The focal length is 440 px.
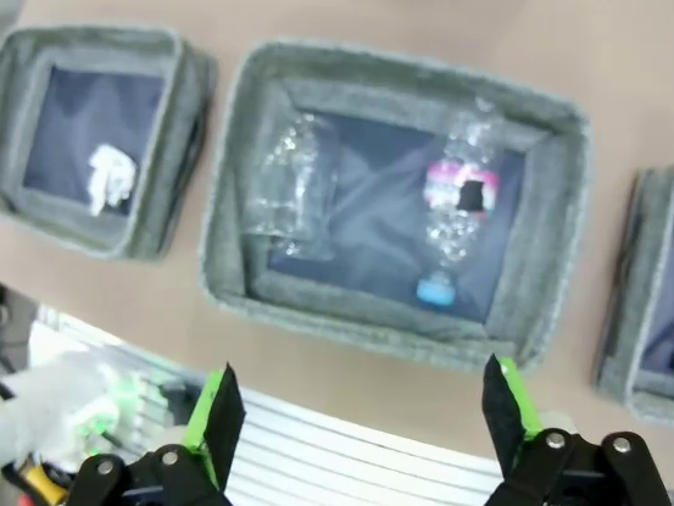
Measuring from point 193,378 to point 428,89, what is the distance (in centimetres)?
48.4

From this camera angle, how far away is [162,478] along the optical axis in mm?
88

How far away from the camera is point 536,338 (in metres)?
0.328

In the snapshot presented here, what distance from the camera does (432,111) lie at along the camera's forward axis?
14.93 inches

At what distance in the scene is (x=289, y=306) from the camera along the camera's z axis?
0.406m

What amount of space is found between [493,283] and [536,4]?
287mm

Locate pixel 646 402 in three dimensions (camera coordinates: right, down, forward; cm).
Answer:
(27.6, 13.2, 31.4)

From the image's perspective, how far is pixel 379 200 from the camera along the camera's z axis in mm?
398

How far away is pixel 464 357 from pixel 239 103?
26.9 cm

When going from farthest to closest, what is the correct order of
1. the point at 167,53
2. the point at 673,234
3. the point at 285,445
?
the point at 285,445, the point at 167,53, the point at 673,234

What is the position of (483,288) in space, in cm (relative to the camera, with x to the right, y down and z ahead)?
(13.0, 3.1, 38.3)

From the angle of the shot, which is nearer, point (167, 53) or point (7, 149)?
point (167, 53)

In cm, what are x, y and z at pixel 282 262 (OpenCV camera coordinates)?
(-5.1, 0.9, 41.3)

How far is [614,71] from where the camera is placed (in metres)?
0.362

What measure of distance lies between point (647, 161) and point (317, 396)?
403mm

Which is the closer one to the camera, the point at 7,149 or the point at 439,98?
the point at 439,98

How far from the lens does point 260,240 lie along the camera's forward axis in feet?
1.332

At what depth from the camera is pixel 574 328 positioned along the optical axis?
0.377 m

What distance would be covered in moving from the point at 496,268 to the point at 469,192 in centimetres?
8.5

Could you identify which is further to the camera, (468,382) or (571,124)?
(468,382)

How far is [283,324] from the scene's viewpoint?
1.121ft

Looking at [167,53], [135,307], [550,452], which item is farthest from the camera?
[135,307]

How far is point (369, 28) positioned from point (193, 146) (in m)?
0.209
